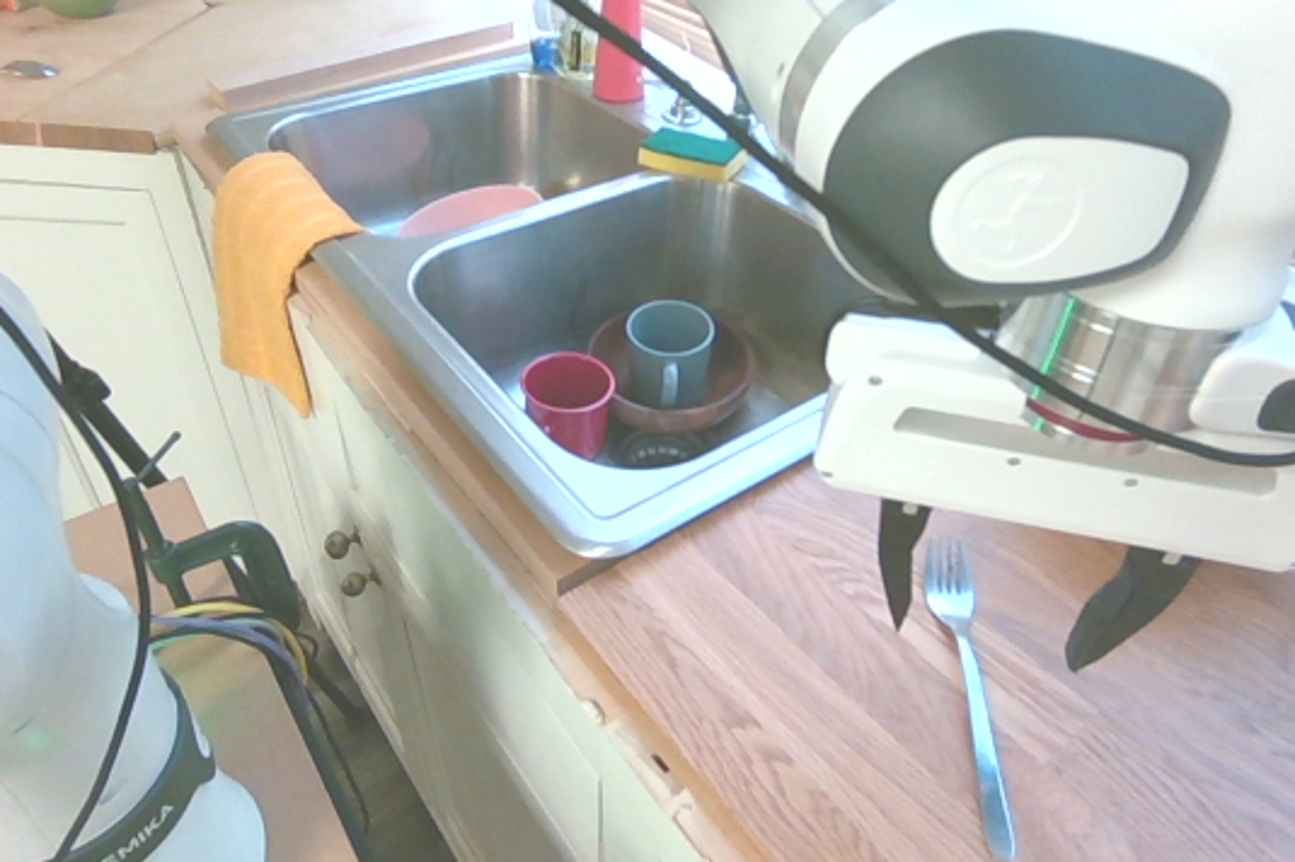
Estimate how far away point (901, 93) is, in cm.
25.0
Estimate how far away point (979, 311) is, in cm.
36.5
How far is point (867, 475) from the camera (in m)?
0.41
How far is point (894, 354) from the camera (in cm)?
37.0
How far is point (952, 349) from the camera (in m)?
0.37
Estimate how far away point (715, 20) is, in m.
0.35
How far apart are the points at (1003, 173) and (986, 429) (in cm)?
15.8
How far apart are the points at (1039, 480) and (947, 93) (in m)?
0.20
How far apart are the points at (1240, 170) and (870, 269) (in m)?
0.11
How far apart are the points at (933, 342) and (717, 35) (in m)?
0.15
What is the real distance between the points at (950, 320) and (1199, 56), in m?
0.14
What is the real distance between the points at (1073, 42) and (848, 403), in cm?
17.5
